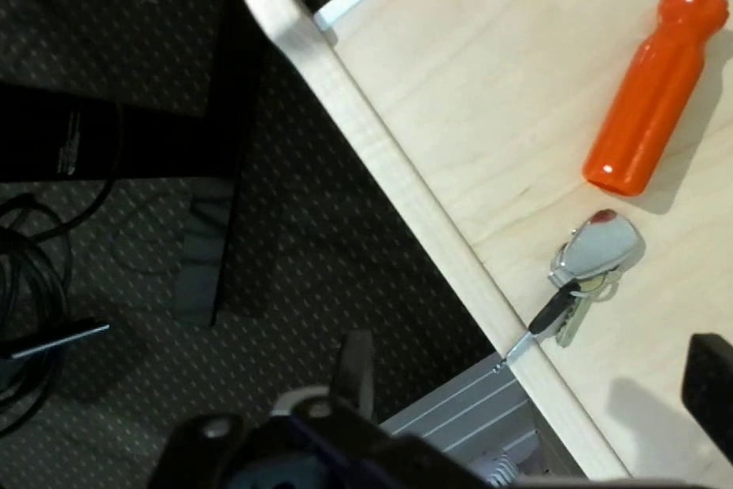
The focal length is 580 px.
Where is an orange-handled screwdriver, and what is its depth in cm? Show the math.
Pixel: (666, 65)
Edges: (625, 76), (685, 104)
Apparent span = sqrt((685 - 625)^2 + (104 - 76)^2) = 66 px
Physical span ≈ 2.9 cm
Distance from the camera = focal length * physical span / apparent span = 580 * 2.9 / 66 = 25.5 cm
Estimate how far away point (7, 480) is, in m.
1.154
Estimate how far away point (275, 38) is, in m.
0.259
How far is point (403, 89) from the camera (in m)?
0.279
